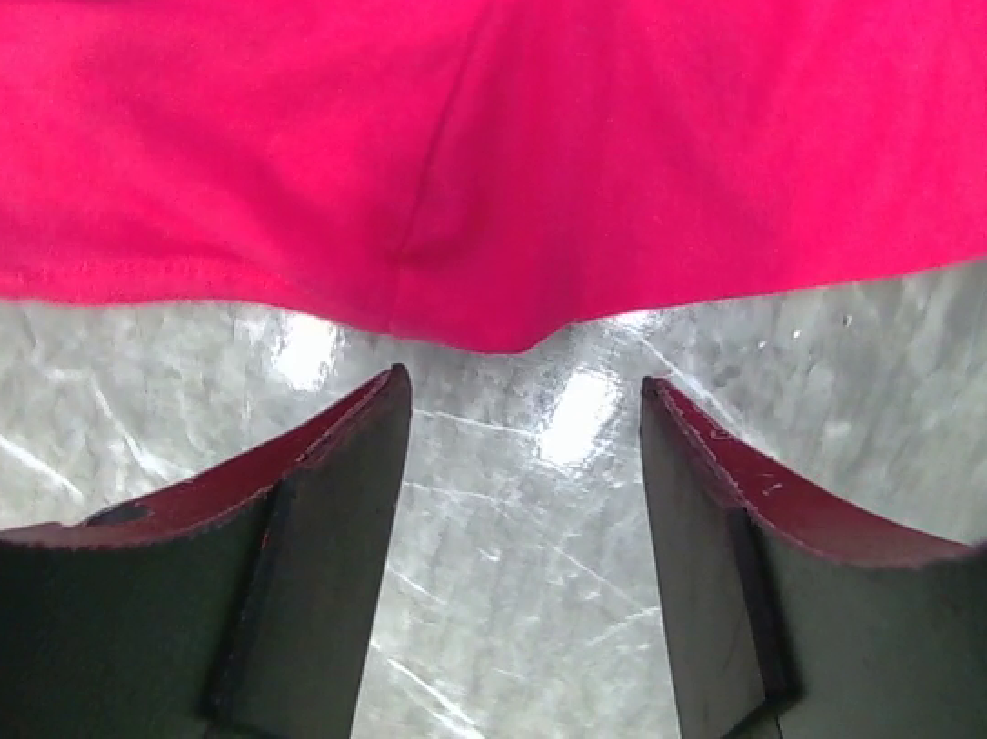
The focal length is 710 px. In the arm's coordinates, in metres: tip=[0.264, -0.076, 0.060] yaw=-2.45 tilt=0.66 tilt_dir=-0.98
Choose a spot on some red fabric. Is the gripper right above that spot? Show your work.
Red fabric: at (475, 108)
Where the gripper would land: (518, 335)
Offset right in the image ~ -0.011 m
Offset up in the image ~ 0.060 m
Image right, in the arm's axes = (cos(yaw), sin(yaw)) = (cos(-2.45), sin(-2.45)) = (-0.770, -0.638)
Image up, in the arm's axes = (-sin(yaw), cos(yaw)) = (0.638, -0.770)
Move = offset right * image right + offset up * image up = -0.011 * (-0.770, -0.638) + 0.060 * (0.638, -0.770) = (0.047, -0.039) m
New position = tip + move = (0.264, -0.076) + (0.047, -0.039) = (0.311, -0.115) m
Length of the move = sqrt(0.047**2 + (-0.039)**2) = 0.061 m
Lined up (within 0.02 m)? 0.061 >= 0.02, so no
